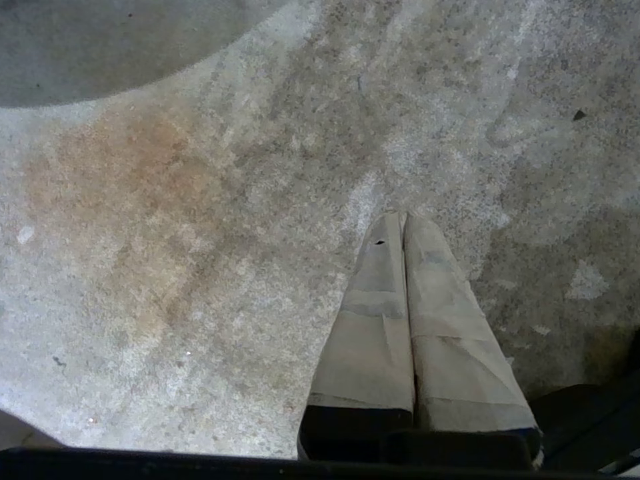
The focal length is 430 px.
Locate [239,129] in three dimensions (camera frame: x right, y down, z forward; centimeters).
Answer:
(-9.4, -12.9, 51.7)

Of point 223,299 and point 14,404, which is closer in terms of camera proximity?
point 223,299

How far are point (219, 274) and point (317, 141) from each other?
0.20m

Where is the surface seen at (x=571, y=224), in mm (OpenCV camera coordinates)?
(295, -18, 478)

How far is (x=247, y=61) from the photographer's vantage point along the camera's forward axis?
0.50 meters

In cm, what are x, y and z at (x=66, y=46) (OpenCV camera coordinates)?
(-29.5, -22.6, 53.2)

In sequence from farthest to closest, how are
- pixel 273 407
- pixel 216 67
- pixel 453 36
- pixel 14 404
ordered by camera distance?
pixel 14 404 → pixel 273 407 → pixel 216 67 → pixel 453 36

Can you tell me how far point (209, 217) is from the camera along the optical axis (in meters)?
0.54

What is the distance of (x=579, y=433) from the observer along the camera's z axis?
319 mm

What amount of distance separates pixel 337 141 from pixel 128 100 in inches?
9.95

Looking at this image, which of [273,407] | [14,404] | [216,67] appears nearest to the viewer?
[216,67]

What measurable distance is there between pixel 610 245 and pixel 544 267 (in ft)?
0.26

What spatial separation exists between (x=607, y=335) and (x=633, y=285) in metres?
0.07

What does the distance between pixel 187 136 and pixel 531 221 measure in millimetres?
420

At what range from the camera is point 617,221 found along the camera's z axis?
470 millimetres

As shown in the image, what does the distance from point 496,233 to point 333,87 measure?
25.4cm

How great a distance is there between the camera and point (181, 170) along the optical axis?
534 millimetres

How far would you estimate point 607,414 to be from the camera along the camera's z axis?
314 mm

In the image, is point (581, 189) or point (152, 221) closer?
point (581, 189)

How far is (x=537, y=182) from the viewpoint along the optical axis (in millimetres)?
477

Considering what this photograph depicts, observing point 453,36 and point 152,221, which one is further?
point 152,221

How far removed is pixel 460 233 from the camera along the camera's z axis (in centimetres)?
49.8

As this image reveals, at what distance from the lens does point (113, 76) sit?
529 millimetres
